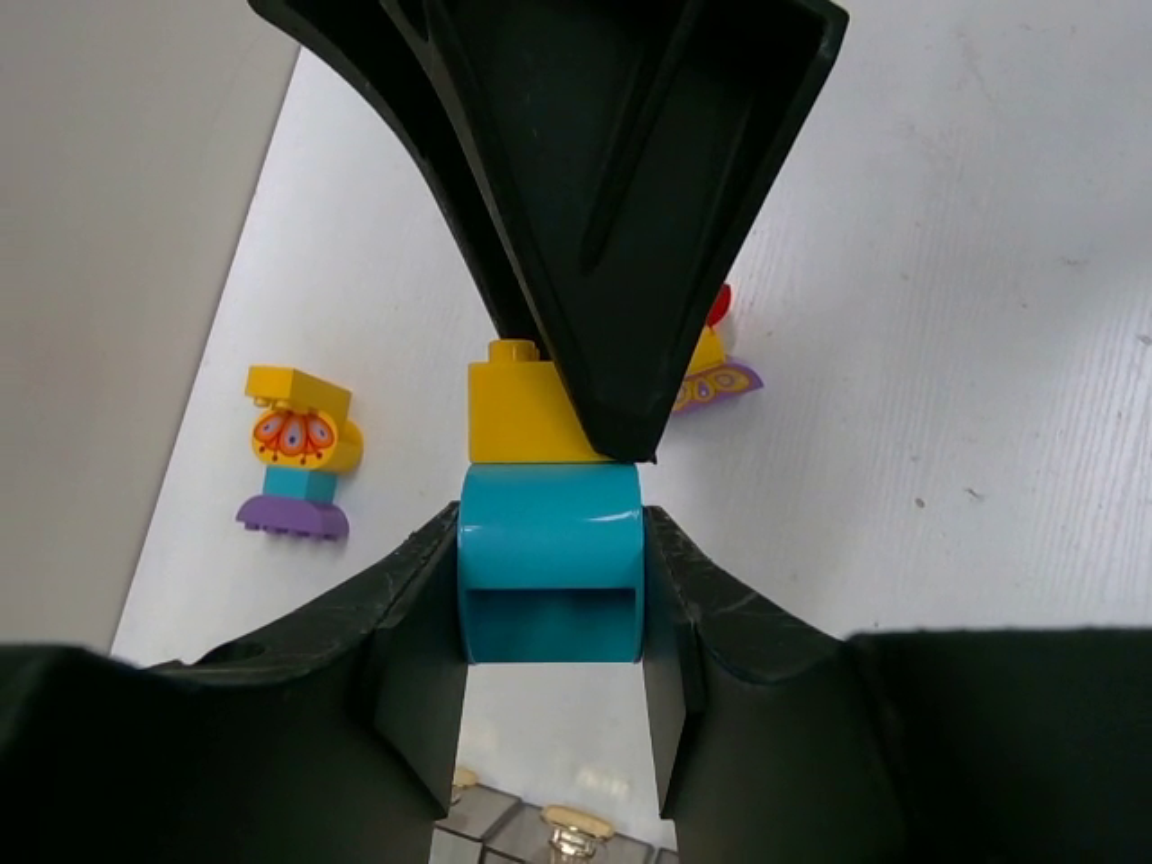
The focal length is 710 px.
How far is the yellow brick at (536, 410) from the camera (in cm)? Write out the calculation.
Physical size ≈ 2.3 cm
Edges: (536, 347), (537, 461)
Size in the image = √((537 − 536)² + (461 − 347)²) = 114 px
Depth = focal length × physical size ÷ size in the image = 710 × 2.3 ÷ 114 = 14.3 cm
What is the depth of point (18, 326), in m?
0.39
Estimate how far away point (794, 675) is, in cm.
4.0
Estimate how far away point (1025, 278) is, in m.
0.39
